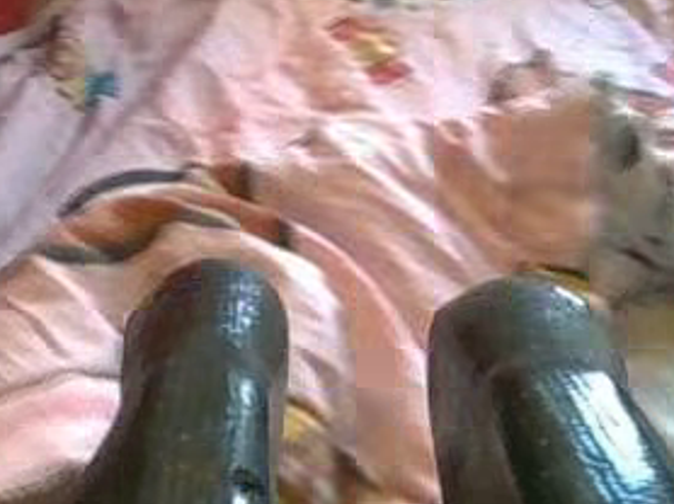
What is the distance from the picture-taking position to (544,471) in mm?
68

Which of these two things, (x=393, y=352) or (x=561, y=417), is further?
(x=393, y=352)

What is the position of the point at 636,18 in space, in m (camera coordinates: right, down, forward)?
(0.283, -0.223, 0.950)

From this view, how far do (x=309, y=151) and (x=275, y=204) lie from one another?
0.141 ft

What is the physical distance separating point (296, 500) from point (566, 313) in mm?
294

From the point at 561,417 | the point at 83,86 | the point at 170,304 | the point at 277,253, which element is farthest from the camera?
the point at 83,86

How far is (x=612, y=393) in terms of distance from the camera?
0.249ft

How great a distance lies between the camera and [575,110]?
53.6 cm

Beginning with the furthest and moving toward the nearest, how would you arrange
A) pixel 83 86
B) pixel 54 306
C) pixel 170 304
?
1. pixel 83 86
2. pixel 54 306
3. pixel 170 304

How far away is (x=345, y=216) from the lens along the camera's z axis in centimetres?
50.5

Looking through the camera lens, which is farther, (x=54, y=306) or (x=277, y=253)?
(x=277, y=253)

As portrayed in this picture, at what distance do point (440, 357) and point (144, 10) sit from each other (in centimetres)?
75.8

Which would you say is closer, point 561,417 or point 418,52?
point 561,417

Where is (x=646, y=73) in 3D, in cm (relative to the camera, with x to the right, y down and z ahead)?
(25.9, -15.0, 84.3)

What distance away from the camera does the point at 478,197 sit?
1.751 ft

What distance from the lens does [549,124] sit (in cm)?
54.1

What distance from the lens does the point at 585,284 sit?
1.662ft

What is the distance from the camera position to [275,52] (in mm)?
796

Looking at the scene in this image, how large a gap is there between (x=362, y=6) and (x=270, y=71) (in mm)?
185

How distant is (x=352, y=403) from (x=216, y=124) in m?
0.318

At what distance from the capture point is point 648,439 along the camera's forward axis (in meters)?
0.071

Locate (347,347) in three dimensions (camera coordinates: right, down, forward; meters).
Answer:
(0.004, 0.041, 0.422)

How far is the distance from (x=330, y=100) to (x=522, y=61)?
190 millimetres
